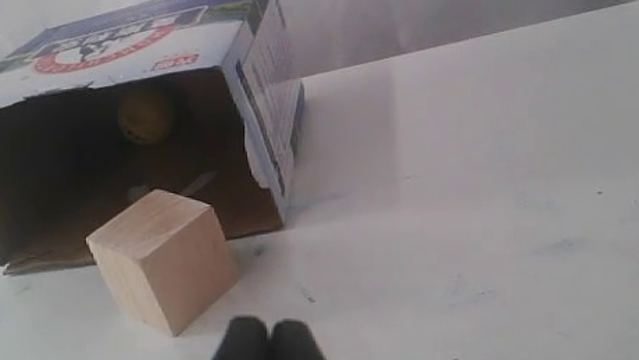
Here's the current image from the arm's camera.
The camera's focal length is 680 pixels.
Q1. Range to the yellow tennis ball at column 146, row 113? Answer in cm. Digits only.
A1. 65.6

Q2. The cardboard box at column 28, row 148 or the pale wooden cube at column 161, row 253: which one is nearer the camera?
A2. pale wooden cube

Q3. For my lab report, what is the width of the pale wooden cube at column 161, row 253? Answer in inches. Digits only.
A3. 3.4

